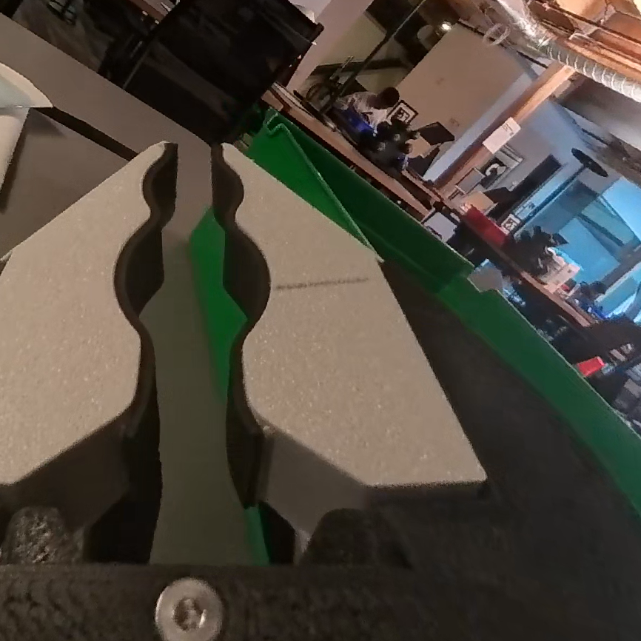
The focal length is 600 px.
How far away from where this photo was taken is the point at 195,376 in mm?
281

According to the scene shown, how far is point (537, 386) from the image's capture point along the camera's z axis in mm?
409

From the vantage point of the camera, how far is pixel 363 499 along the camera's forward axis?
2.78 inches

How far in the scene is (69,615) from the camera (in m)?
0.053

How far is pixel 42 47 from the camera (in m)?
0.451

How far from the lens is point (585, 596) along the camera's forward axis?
6.7cm

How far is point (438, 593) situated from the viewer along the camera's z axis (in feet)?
0.199

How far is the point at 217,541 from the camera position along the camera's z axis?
0.220 m
